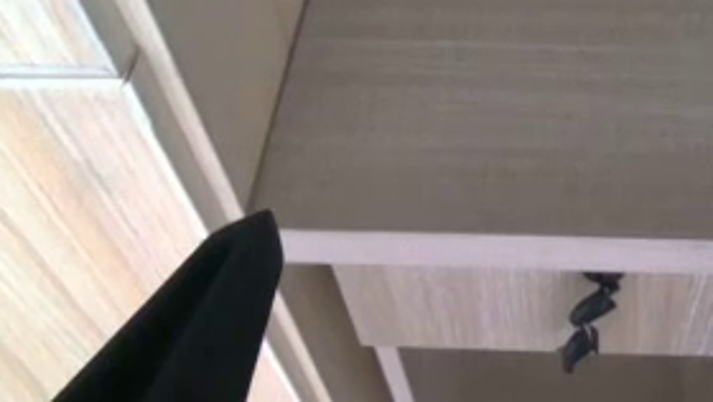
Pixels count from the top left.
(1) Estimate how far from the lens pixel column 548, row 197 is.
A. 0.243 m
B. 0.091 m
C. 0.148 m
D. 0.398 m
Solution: D
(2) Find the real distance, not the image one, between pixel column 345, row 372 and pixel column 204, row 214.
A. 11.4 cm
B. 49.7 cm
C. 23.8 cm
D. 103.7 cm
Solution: C
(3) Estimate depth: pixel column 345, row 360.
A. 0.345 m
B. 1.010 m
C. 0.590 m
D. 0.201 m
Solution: C
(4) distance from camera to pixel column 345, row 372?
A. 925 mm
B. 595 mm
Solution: B
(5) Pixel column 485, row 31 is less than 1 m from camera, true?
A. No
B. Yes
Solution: B
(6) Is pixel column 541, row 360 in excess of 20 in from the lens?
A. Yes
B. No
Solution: A
